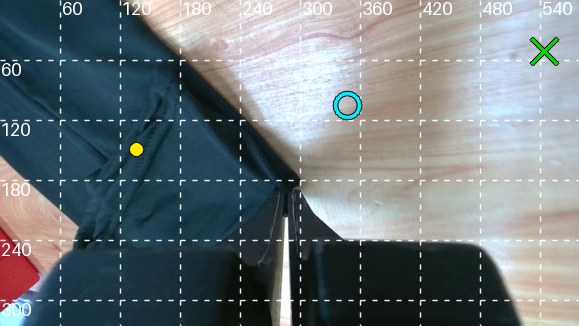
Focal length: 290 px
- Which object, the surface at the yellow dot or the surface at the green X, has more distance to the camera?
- the surface at the yellow dot
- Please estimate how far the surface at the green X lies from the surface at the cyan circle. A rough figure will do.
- roughly 64 millimeters
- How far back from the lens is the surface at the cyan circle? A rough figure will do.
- roughly 123 millimeters
